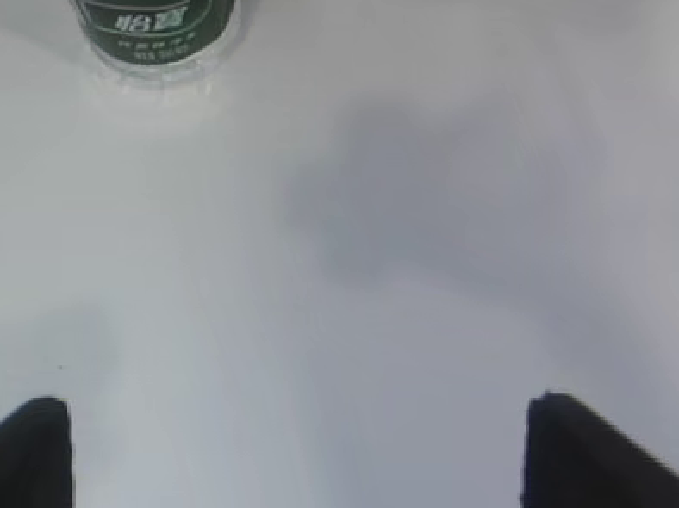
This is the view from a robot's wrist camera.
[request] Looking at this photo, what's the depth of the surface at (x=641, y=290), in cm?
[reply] Seen from the camera, the surface at (x=641, y=290) lies at a depth of 31.6cm.
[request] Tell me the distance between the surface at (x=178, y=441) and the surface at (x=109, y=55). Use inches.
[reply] distance from the surface at (x=178, y=441) to the surface at (x=109, y=55) is roughly 5.5in
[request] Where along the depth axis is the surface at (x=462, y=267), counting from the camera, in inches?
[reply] Relative to the camera, the surface at (x=462, y=267) sits at a depth of 12.3in.
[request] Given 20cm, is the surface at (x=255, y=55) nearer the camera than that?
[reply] No
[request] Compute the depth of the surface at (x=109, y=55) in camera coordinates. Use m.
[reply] The surface at (x=109, y=55) has a depth from the camera of 0.299m.
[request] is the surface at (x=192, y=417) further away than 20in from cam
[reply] No
